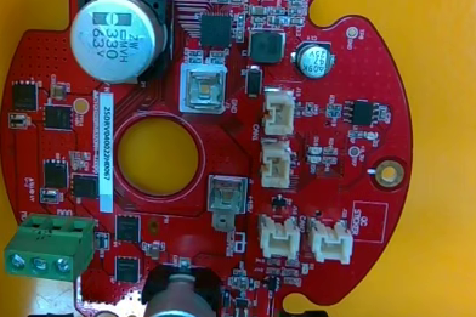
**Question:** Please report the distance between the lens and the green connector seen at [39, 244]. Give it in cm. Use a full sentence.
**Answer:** The green connector seen at [39, 244] lies at roughly 10.1 cm from the camera.

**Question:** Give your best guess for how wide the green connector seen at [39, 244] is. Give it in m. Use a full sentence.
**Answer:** The real width of the green connector seen at [39, 244] is roughly 0.019 m.

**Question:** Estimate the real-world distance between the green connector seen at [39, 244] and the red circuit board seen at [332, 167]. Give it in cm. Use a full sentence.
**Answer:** The actual distance between the green connector seen at [39, 244] and the red circuit board seen at [332, 167] is close to 6.4 cm.

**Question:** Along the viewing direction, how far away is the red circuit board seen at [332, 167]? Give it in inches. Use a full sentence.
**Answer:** Looking through the camera, the red circuit board seen at [332, 167] is about 4.0 in away.

